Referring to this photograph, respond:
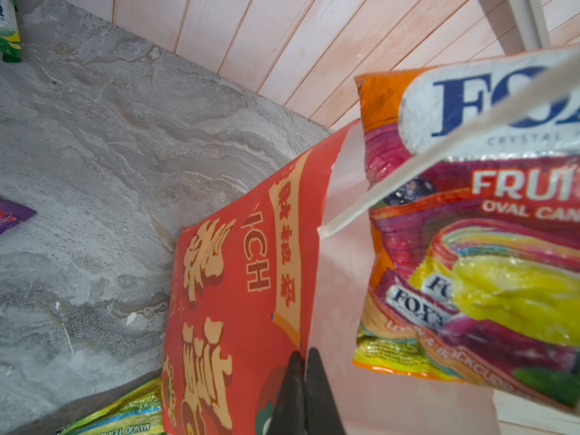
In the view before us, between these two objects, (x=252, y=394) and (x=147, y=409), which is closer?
(x=252, y=394)

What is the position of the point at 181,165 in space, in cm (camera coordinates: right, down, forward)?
(-15.3, -6.8, 35.9)

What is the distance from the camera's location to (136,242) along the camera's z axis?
29.9 cm

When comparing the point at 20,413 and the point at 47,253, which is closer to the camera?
the point at 20,413

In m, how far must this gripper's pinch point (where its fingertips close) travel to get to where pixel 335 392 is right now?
0.169

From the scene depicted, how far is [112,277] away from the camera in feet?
0.907

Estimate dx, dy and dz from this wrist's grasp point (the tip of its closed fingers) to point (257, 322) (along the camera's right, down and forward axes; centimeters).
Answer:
(-2.0, -0.6, 2.6)

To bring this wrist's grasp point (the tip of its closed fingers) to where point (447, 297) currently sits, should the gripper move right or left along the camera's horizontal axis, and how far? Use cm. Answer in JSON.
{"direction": "right", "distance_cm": 6.2}

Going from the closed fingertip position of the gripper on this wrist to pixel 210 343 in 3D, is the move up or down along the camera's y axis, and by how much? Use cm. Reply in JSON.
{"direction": "down", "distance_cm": 2.2}

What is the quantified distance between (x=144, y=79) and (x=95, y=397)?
368 millimetres

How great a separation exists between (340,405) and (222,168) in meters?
0.333

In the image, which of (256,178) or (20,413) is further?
(256,178)

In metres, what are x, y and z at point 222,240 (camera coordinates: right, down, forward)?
(-0.045, 0.015, 0.167)

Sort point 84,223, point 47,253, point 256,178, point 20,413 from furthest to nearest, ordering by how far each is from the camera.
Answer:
point 256,178 > point 84,223 > point 47,253 > point 20,413

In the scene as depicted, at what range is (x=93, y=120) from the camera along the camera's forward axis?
1.025 ft

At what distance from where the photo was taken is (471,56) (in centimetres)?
46.6

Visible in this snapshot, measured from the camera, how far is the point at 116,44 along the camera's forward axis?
0.357 m

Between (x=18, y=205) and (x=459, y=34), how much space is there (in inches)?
25.99

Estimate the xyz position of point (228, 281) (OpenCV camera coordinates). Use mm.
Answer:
(-36, 36, 149)

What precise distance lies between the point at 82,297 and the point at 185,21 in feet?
1.194

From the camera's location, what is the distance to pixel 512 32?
424 millimetres

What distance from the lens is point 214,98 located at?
0.428m

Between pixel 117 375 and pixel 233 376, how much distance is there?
205mm

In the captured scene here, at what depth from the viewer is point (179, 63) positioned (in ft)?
1.335

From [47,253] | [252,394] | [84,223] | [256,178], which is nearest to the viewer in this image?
[252,394]

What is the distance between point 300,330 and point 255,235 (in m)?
0.057

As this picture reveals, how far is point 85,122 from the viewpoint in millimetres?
307
